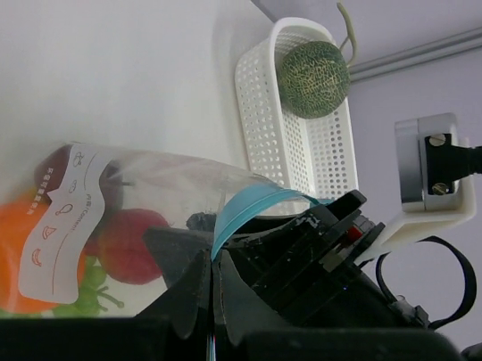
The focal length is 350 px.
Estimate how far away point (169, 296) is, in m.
0.094
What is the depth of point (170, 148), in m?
0.438
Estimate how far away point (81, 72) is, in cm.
35.4
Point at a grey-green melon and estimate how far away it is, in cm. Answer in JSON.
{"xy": [313, 76], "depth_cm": 52.7}
